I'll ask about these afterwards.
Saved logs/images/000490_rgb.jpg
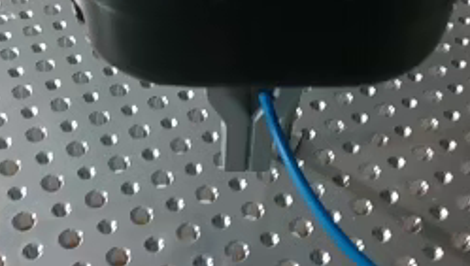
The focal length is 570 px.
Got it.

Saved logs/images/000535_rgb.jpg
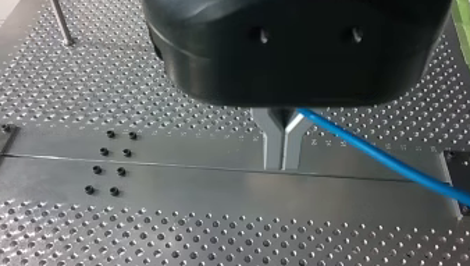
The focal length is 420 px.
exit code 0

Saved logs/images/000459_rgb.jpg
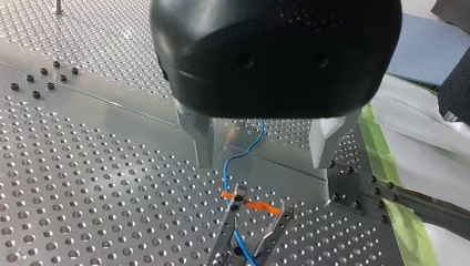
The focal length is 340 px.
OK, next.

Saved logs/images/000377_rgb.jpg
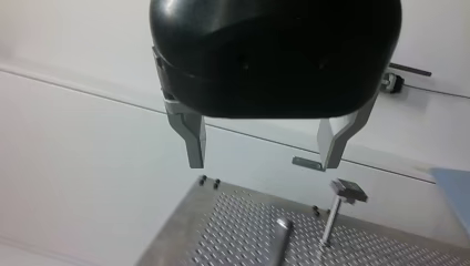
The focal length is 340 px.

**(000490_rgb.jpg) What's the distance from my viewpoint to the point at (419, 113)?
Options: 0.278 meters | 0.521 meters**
0.278 meters

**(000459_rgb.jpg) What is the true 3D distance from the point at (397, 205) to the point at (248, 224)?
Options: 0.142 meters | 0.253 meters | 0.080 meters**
0.253 meters

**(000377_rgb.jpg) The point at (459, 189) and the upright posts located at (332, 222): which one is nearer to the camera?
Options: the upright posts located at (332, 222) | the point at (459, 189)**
the upright posts located at (332, 222)

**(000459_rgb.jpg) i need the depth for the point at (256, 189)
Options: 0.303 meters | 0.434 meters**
0.434 meters

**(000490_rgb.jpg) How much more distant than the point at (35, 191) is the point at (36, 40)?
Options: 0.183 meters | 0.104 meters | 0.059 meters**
0.059 meters

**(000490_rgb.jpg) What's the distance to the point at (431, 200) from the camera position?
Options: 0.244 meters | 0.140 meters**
0.244 meters

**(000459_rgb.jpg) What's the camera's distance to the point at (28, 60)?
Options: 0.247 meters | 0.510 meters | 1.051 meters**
0.510 meters

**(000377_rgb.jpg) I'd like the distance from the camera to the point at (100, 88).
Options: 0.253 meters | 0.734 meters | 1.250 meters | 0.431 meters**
1.250 meters

